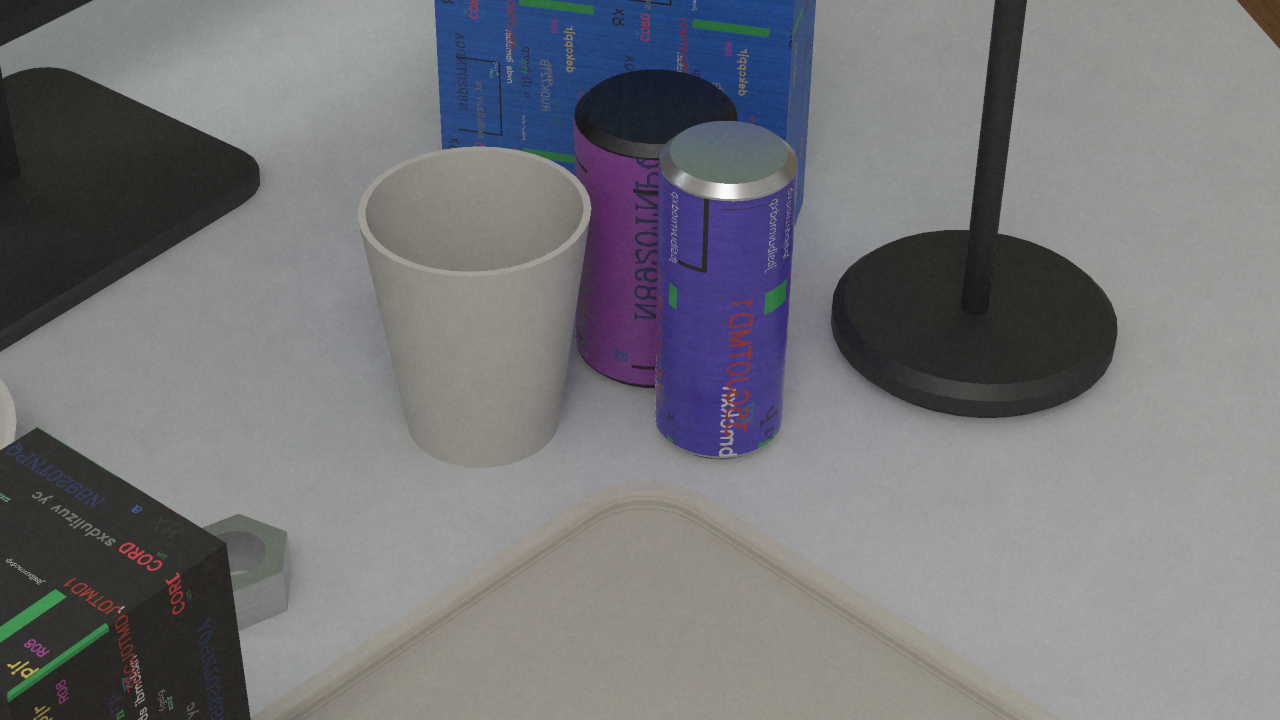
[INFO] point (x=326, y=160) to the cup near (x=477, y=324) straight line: 269 mm
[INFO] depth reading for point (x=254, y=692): 805 mm
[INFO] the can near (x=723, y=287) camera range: 853 mm
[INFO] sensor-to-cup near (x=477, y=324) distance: 848 mm
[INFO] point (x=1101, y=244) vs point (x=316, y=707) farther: Point (x=1101, y=244)
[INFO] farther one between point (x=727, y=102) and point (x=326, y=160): Point (x=326, y=160)
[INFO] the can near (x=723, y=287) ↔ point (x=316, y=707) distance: 220 mm
